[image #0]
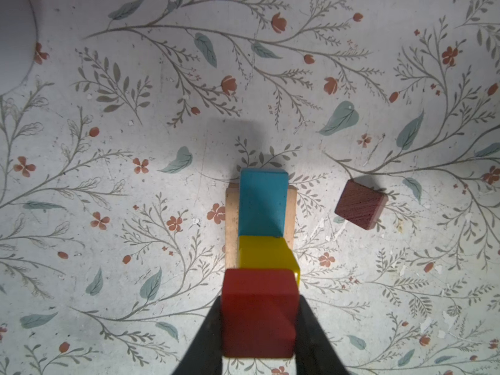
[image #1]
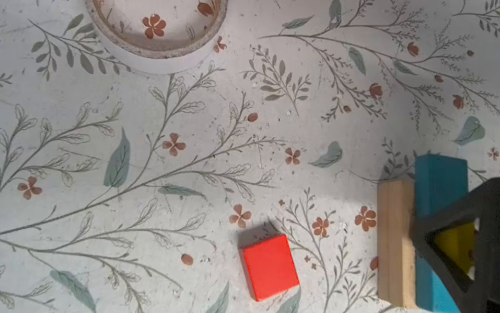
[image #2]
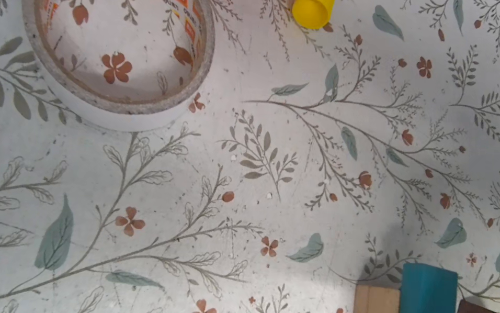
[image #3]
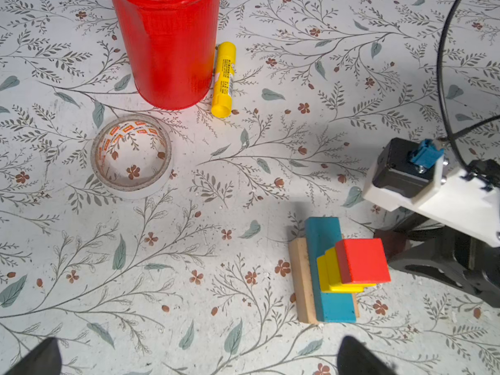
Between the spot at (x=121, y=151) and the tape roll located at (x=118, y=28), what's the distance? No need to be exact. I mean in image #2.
Approx. 7 centimetres.
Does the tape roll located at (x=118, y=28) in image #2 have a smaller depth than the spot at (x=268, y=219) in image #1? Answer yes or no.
Yes.
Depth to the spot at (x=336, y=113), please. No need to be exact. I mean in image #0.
Approx. 16 centimetres.
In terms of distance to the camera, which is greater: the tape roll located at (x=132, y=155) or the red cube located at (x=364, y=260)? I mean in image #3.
The tape roll.
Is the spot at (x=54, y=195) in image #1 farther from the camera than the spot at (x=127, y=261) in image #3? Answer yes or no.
No.
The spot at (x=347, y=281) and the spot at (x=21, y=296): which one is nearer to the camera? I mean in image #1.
The spot at (x=21, y=296).
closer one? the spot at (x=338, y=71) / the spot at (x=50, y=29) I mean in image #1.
The spot at (x=50, y=29).
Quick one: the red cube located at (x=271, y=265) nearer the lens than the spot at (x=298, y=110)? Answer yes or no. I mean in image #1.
Yes.
